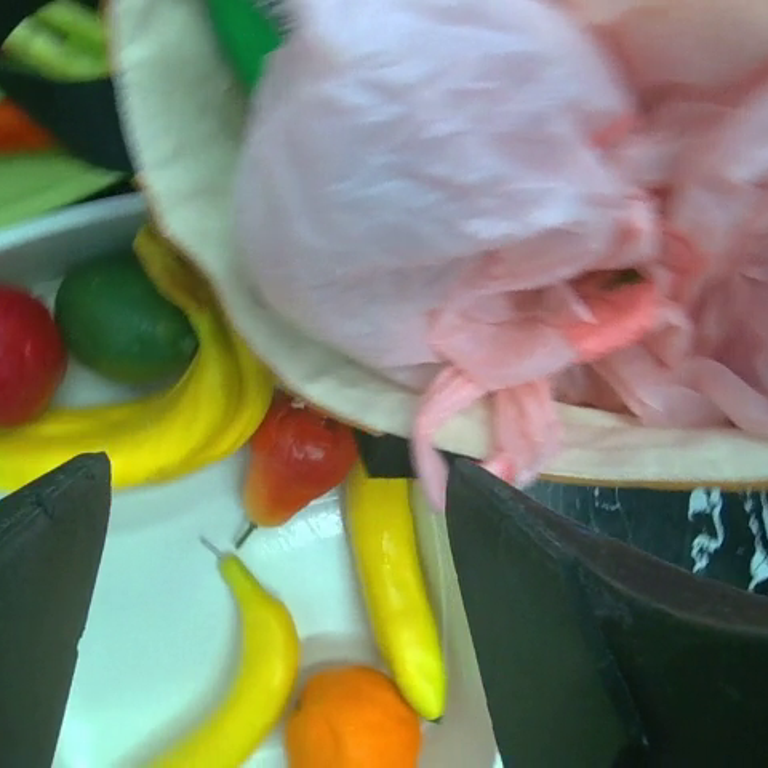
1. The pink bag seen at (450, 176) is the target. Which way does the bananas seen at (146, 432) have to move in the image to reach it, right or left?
Right.
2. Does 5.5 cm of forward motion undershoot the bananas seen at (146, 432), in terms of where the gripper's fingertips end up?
Yes.
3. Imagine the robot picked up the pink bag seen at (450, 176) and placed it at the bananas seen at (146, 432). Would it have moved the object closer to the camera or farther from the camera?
Farther.
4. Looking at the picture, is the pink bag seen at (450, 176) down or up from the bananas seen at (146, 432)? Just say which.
Up.
